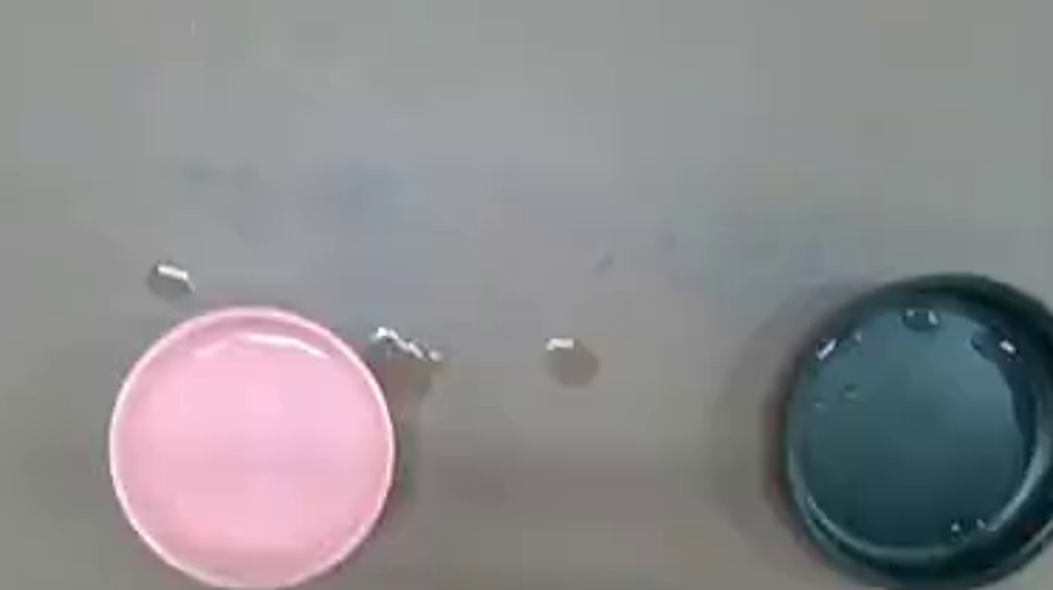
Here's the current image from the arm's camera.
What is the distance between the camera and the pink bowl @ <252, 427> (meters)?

I'd say 0.549 m.

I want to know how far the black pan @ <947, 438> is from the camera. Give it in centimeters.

Maybe 57.1 cm.

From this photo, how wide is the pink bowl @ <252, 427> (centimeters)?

That'd be about 13.4 cm.

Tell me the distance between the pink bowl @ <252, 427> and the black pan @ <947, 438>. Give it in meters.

0.362 m or so.

